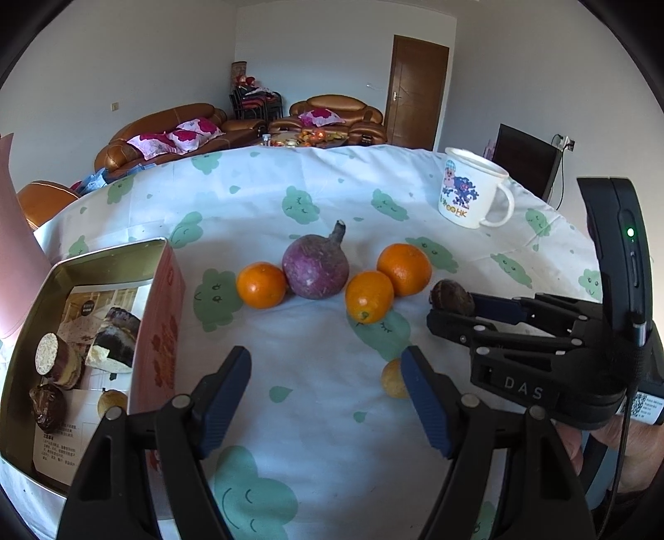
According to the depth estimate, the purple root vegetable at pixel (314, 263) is 17.4 cm from the camera.
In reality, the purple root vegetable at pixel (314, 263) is 4.5 cm wide.
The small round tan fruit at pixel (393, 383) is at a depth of 13.4 cm.
